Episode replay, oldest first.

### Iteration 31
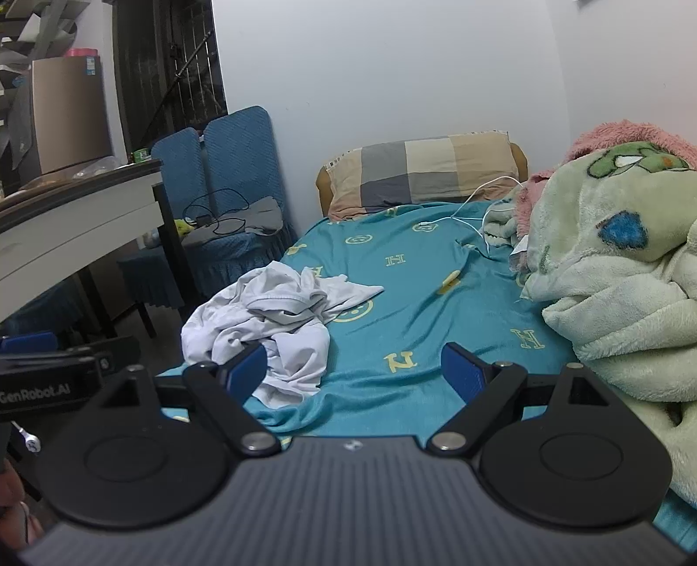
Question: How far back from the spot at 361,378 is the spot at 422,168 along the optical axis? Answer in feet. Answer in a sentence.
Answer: Taking the spot at 361,378 as the reference, the spot at 422,168 is farther away by 2 feet.


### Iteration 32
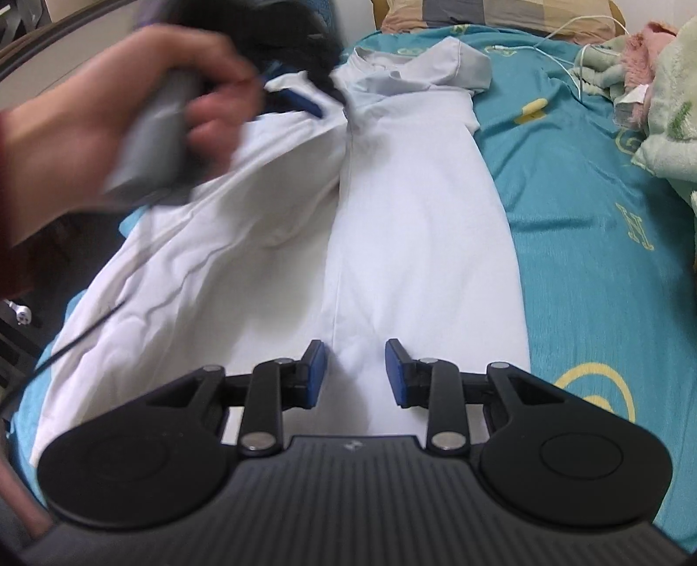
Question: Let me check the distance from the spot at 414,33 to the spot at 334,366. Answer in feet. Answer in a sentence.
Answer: Measured in 3D, the distance from the spot at 414,33 to the spot at 334,366 is 3 feet.


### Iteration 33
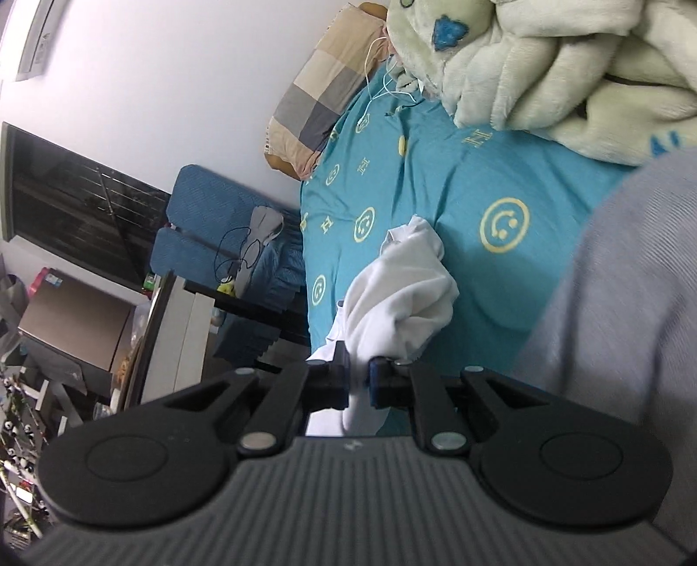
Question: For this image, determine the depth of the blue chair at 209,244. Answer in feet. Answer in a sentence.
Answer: The z-distance from the camera to the blue chair at 209,244 is 5 feet.

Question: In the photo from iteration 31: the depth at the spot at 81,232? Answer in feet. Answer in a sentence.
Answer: Along the camera's viewing axis, the spot at 81,232 is 2 feet out.

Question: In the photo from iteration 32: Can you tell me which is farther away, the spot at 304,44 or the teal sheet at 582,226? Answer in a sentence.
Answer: Of the spot at 304,44 and the teal sheet at 582,226, the more remote from the camera is the teal sheet at 582,226.

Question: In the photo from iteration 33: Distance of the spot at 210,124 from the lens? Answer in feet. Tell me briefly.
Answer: The depth of the spot at 210,124 is 4 feet.

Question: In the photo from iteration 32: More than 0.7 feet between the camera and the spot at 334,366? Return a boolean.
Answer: False

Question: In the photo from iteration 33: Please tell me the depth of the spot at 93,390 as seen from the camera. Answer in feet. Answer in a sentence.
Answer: Along the camera's viewing axis, the spot at 93,390 is 6 feet out.

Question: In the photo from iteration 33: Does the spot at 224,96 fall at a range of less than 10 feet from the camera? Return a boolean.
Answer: True

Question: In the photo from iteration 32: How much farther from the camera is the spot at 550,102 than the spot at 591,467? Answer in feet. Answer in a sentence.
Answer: Behind the spot at 591,467, at a greater camera distance, sits the spot at 550,102, by 1 foot.

